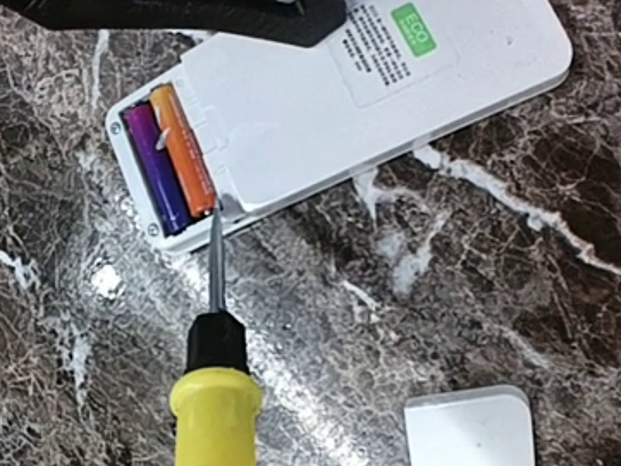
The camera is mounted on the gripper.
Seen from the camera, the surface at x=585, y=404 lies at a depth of 155 mm.
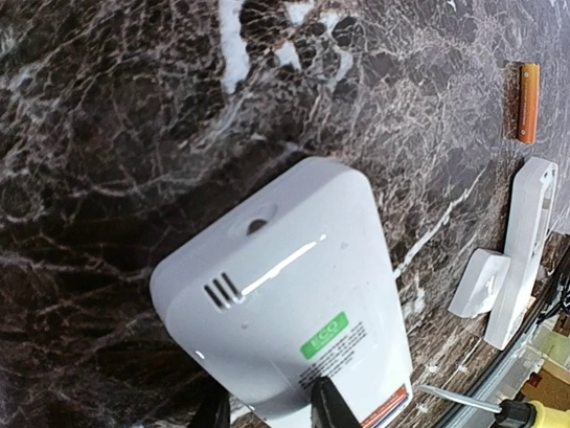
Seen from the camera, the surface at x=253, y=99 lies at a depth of 74 mm.
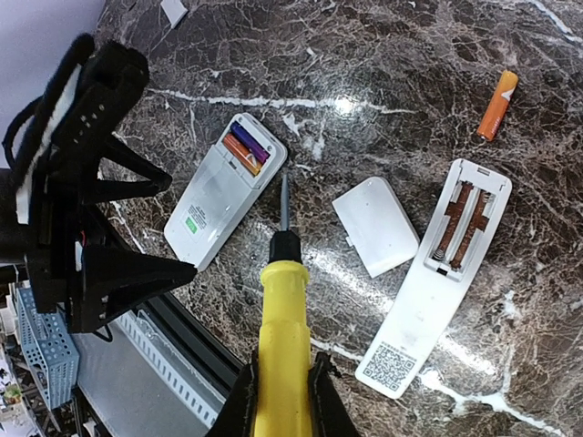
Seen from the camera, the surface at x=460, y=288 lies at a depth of 145 mm.
